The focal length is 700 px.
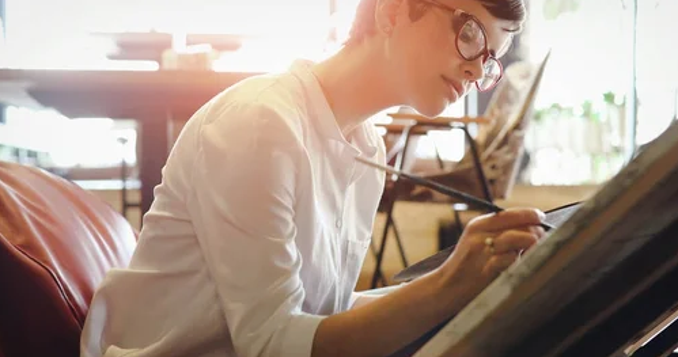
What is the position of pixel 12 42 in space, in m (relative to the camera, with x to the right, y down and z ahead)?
(-1.85, -0.77, 4.04)

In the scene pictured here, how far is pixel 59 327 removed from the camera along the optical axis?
0.89 meters

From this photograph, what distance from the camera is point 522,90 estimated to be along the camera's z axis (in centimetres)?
315

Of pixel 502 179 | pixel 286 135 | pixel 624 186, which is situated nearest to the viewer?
pixel 624 186

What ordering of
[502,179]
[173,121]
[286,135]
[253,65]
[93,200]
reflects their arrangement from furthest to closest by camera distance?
[253,65]
[502,179]
[173,121]
[93,200]
[286,135]

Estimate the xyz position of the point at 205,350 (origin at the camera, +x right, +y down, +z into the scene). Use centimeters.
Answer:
(-16, 21, 84)

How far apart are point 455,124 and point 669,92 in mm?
984

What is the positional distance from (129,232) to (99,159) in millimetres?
2952

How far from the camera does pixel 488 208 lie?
2.21ft

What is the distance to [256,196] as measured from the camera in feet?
2.59

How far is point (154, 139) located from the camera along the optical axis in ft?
6.91

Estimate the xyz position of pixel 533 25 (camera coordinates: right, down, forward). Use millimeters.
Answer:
(1135, -897, 4111)

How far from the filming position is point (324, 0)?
436 cm

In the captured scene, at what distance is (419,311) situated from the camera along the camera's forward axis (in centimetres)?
76

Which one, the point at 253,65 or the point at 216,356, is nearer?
the point at 216,356

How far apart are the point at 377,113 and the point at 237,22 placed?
3.35 meters

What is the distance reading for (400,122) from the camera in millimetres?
3386

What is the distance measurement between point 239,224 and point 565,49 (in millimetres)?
3553

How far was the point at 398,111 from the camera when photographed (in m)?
3.04

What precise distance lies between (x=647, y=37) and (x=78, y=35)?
2.83 m

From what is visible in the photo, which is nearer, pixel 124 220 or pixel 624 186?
pixel 624 186

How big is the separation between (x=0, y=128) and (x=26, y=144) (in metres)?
0.39
